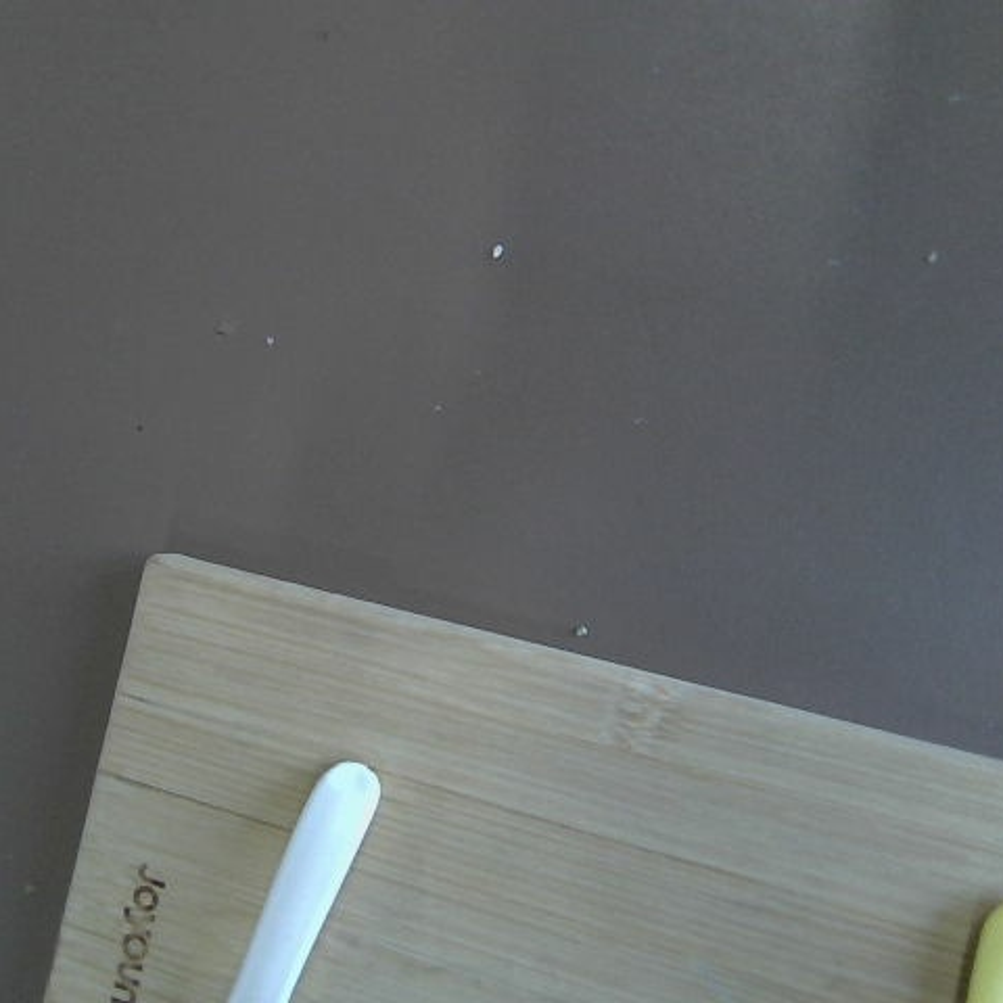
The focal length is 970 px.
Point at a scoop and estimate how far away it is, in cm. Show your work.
Position in the image: (329, 830)
Edges: (276, 875), (333, 900)
Span in pixels = √((333 - 276)² + (900 - 875)²) = 62 px
Actual span ≈ 1.6 cm
Depth = focal length · actual span / span in pixels = 970 · 1.6 / 62 = 25.0 cm
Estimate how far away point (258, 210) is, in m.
0.295
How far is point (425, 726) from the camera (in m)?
0.258
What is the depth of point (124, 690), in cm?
27.6
